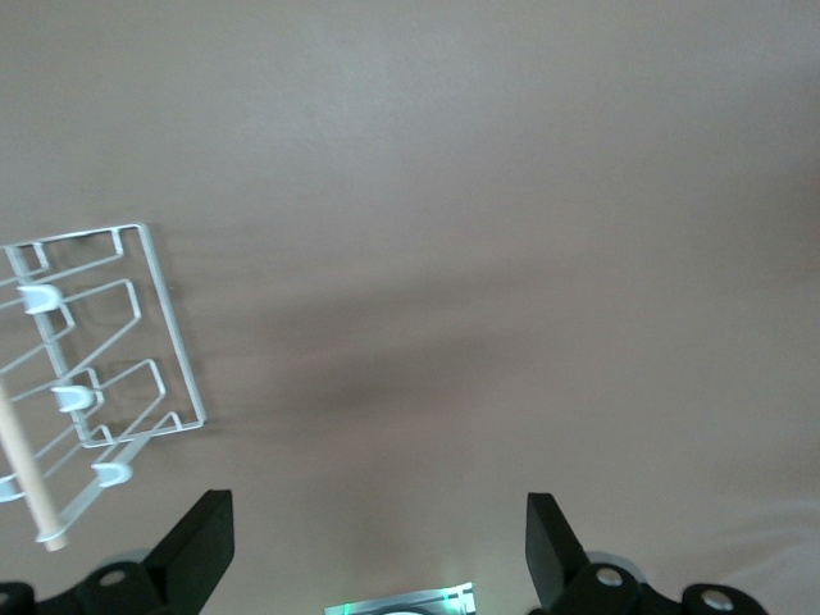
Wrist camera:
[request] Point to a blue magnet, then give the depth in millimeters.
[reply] The camera can't see the blue magnet from here.
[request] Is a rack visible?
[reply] yes
